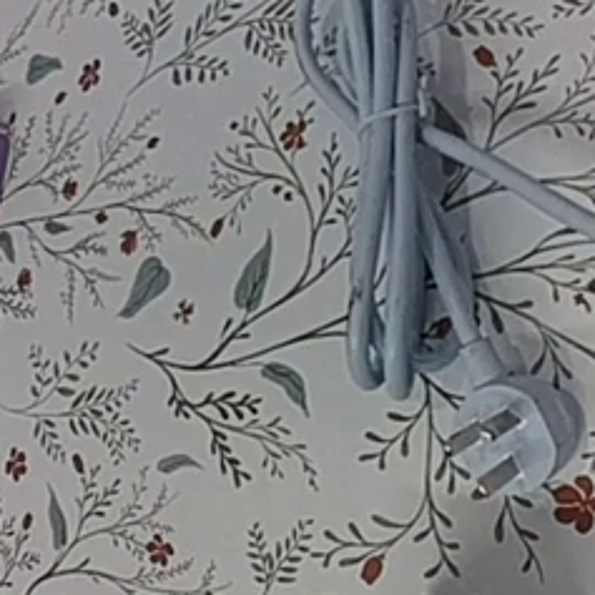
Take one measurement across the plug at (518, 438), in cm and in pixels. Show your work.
Actual span ~ 3.5 cm
Opposite edges: (484, 385), (545, 480)
Span in pixels = sqrt((545 - 484)**2 + (480 - 385)**2) = 113 px
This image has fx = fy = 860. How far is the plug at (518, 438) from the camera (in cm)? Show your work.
Depth = focal length * actual span / span in pixels = 860 * 3.5 / 113 = 26.6 cm
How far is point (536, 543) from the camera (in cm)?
26.1
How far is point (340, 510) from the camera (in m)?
0.30
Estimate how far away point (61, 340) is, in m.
0.39
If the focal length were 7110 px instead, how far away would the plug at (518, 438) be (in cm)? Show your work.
Depth = focal length * actual span / span in pixels = 7110 * 3.5 / 113 = 220.2 cm
